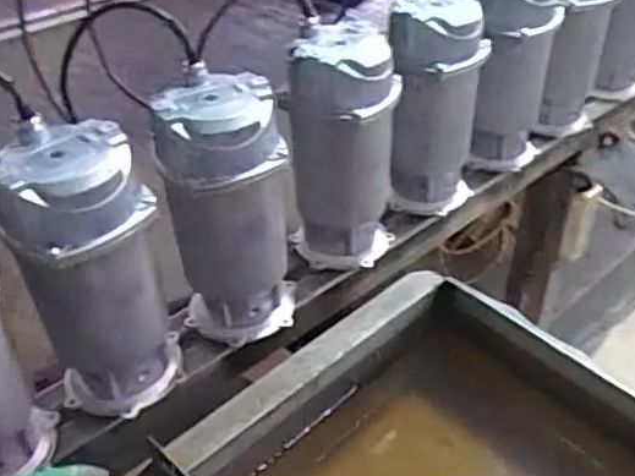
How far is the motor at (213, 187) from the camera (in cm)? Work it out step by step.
Edges: (202, 62), (255, 341)
True span ≈ 31.9 cm
Span in the image = sqrt((255 - 202)^2 + (341 - 62)^2) = 284 px
Focal length ≈ 740 px
Depth = focal length * true span / span in the image = 740 * 31.9 / 284 = 83.1 cm
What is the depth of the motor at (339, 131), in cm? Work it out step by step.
Edges: (345, 21), (345, 270)
True span ≈ 31.7 cm
Span in the image = 270 - 21 = 249 px
Depth = focal length * true span / span in the image = 740 * 31.7 / 249 = 94.2 cm
